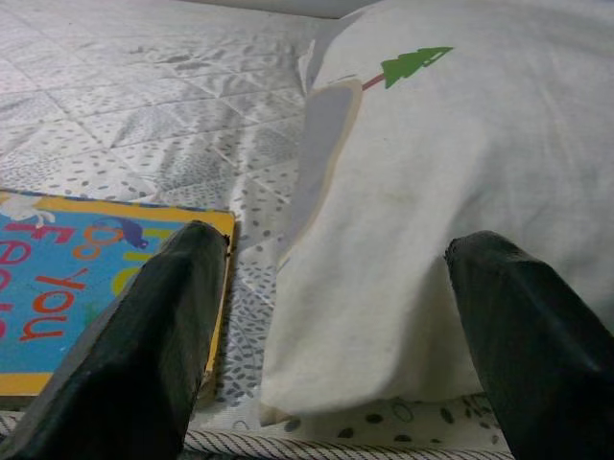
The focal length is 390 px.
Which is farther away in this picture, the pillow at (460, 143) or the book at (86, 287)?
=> The book
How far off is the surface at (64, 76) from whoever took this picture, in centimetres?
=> 58.0 cm
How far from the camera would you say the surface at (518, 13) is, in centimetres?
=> 27.8 cm
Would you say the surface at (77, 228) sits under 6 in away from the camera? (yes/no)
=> No
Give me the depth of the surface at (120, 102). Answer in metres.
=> 0.522 m
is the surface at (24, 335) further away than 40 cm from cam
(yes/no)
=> No
